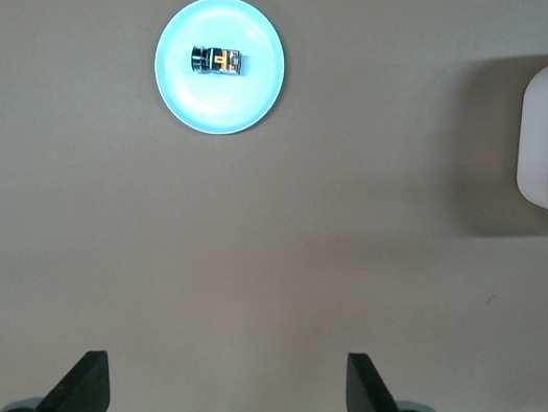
The plate located at (x=219, y=108) lies at roughly 0.598 m from the camera.
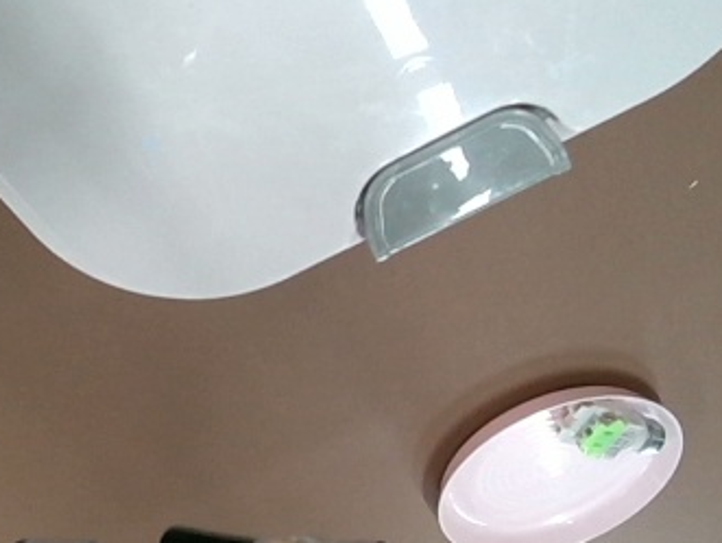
The surface at (x=605, y=234) lies at roughly 0.510 m from the camera.
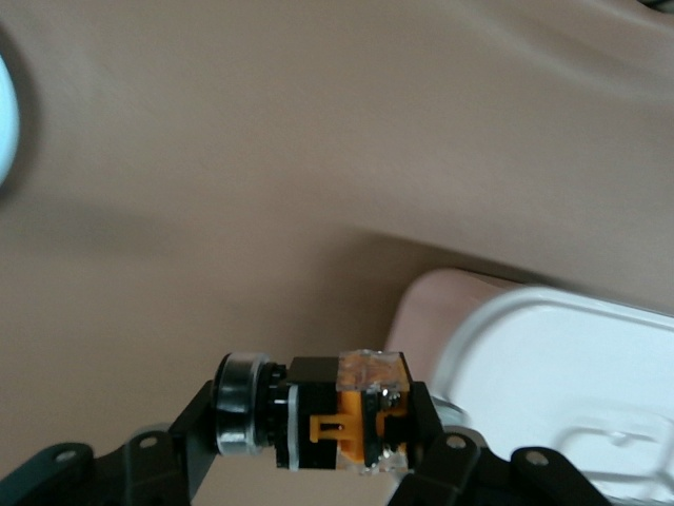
The orange switch located at (x=335, y=422) lies at roughly 0.128 m from the camera.
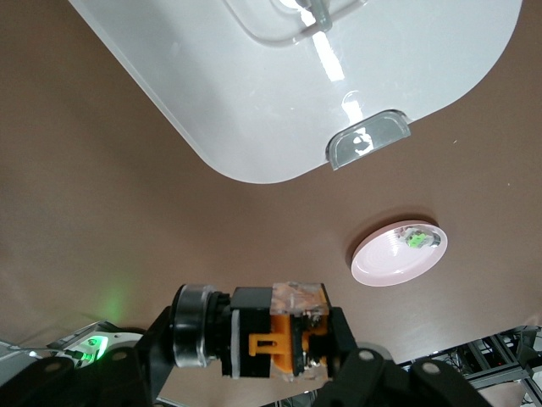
The surface at (x=450, y=169) lies at roughly 0.501 m from the camera.
